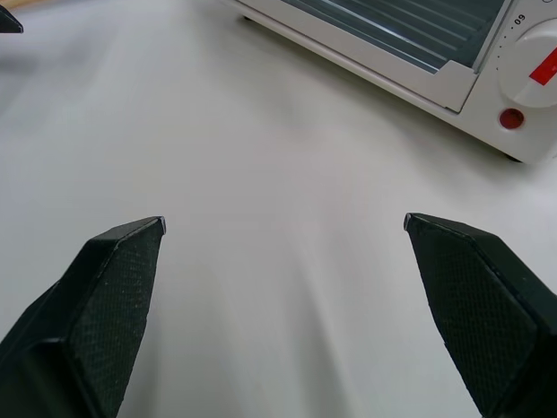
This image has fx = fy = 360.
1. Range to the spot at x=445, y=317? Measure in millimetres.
81 mm
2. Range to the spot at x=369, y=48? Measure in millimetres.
242 mm
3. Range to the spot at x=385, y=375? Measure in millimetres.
146 mm
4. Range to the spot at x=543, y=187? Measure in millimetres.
215 mm
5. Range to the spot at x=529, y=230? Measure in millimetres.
196 mm
